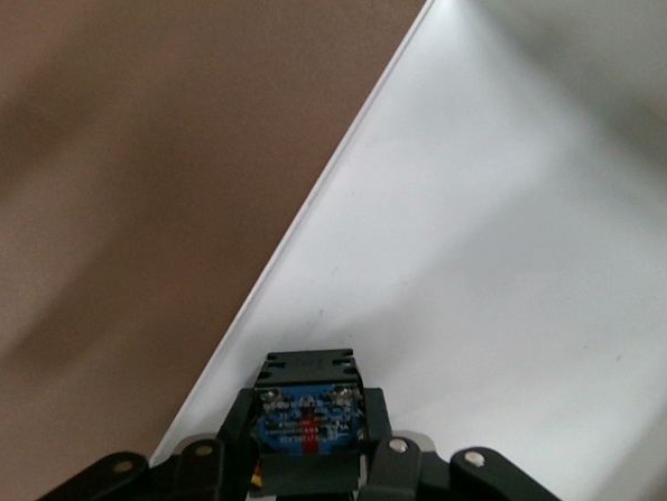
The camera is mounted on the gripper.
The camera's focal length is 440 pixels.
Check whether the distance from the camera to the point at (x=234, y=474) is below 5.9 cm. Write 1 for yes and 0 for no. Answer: 0
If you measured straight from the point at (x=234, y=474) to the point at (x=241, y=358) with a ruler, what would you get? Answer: It comes to 6.1 cm.
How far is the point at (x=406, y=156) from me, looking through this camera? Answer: 17.0 cm.
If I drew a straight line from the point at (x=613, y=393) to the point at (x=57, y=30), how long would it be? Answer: The distance is about 30.0 cm.
